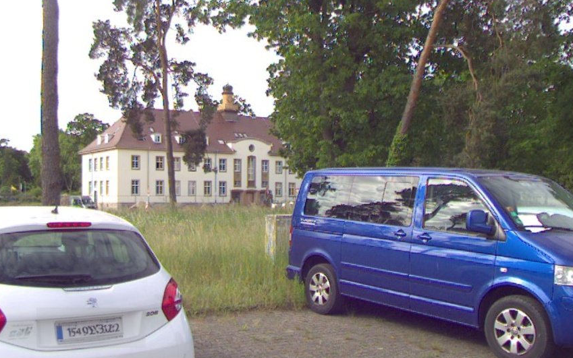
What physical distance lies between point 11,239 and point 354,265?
16.4 ft

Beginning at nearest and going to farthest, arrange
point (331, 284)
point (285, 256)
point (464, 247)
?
point (464, 247), point (331, 284), point (285, 256)

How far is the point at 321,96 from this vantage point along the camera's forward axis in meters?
39.0

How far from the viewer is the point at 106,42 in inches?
1997

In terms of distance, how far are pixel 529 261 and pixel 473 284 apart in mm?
701

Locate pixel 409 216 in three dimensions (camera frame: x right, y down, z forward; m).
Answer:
(1.41, 0.43, 7.92)

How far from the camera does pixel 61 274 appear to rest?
4.08 meters

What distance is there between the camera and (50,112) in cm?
1664

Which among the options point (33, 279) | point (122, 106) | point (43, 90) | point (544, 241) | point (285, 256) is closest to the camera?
point (33, 279)

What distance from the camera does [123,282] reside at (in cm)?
431

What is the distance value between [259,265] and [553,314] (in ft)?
16.7

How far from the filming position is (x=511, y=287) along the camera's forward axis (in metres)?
7.18

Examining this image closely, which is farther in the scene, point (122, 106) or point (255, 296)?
point (122, 106)

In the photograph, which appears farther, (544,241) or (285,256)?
(285,256)

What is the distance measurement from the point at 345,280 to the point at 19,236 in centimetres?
510

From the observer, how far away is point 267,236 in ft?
36.7

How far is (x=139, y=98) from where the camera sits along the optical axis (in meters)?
52.7

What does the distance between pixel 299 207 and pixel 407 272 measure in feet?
7.60

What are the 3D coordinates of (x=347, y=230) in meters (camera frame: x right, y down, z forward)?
(0.76, 0.65, 8.67)

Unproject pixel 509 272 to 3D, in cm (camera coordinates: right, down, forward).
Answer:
(219, 89, 684)

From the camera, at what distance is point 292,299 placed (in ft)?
31.6

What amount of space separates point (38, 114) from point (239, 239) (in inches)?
326

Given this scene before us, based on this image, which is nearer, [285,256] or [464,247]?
[464,247]
